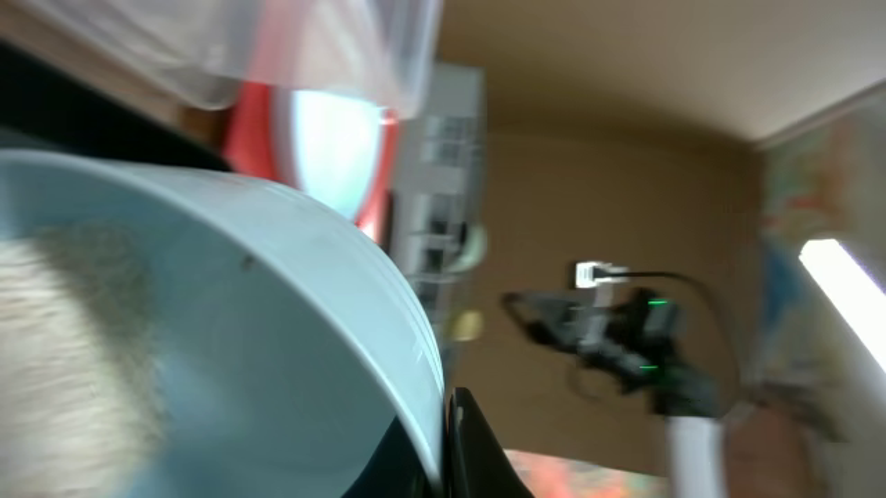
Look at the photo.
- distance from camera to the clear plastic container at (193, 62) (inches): 7.7
